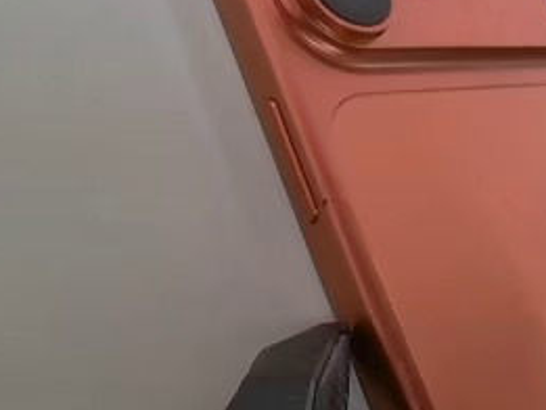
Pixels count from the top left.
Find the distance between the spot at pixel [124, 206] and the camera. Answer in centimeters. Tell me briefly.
The spot at pixel [124, 206] sits about 10.8 cm away.
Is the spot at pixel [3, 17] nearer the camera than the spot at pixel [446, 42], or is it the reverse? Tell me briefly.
The spot at pixel [3, 17] is nearer.
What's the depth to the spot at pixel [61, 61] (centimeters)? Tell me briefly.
Maybe 11.3 cm.
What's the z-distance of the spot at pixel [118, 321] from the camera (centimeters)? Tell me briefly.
I'd estimate 10.0 cm.
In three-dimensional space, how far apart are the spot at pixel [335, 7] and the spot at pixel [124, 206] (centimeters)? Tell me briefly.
Straight line: 4.0 cm.
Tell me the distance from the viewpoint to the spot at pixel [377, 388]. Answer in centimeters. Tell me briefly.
10.3 cm.
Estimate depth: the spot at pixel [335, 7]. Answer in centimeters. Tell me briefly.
The depth is 11.7 cm.
